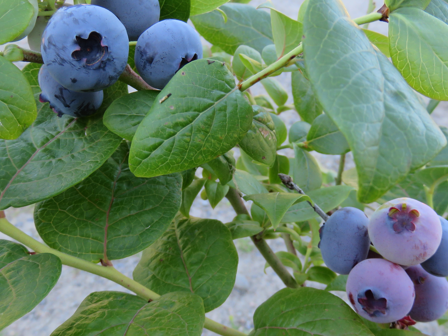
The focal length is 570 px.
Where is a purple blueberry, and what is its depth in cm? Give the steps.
Position in the image: (84, 47)
Opposite edges: (51, 17), (117, 79)
Size in the image = sqrt((117 - 51)^2 + (79 - 17)^2) = 91 px
Physical size: about 1.7 cm
Distance from the camera = focal length * physical size / size in the image = 570 * 1.7 / 91 = 10.6 cm
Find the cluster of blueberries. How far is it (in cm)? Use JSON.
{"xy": [90, 25], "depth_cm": 10.3}
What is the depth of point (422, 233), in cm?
13.2
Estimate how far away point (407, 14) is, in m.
0.106
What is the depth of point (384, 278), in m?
0.134
